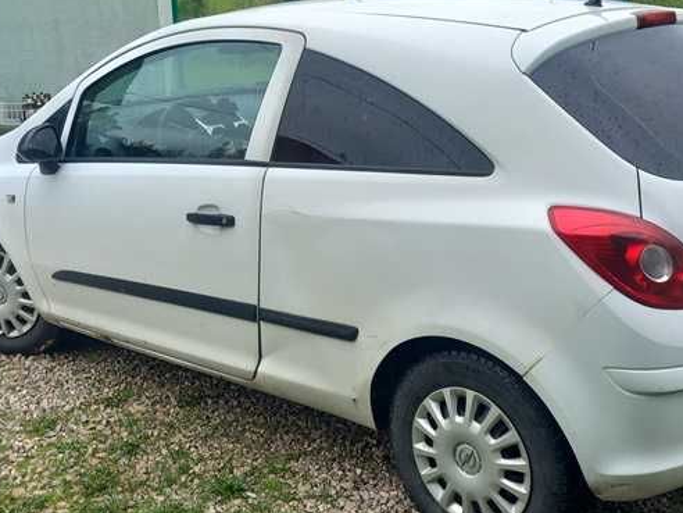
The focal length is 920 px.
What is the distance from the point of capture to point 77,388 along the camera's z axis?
436 cm

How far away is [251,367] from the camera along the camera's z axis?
3473 millimetres

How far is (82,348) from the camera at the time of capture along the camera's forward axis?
4.82 meters

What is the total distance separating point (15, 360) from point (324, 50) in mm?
2504

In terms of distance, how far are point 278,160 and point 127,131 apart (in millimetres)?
997

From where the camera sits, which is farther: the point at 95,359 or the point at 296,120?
the point at 95,359

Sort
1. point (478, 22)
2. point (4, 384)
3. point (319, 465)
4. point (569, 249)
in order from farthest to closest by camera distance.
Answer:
point (4, 384) → point (319, 465) → point (478, 22) → point (569, 249)

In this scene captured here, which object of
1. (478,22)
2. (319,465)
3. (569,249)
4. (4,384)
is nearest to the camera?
(569,249)

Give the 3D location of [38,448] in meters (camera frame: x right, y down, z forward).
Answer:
(-1.23, 0.78, 3.84)

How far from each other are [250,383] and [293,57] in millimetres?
1223

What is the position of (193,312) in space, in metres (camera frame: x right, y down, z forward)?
(-0.57, 0.21, 3.60)

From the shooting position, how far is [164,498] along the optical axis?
339 cm

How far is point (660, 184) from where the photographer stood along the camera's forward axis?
2510 millimetres

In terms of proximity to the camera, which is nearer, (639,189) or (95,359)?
(639,189)

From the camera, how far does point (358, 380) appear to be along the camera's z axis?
3095mm

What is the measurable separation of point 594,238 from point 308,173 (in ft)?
3.51

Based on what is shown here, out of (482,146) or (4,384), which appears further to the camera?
(4,384)

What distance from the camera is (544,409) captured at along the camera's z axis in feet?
8.62

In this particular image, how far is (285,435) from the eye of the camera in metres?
3.82

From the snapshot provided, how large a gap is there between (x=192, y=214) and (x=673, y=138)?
68.7 inches

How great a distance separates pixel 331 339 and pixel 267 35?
45.9 inches

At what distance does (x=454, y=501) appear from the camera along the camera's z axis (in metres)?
2.98

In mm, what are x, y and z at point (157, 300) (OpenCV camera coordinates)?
(-732, 178, 3740)
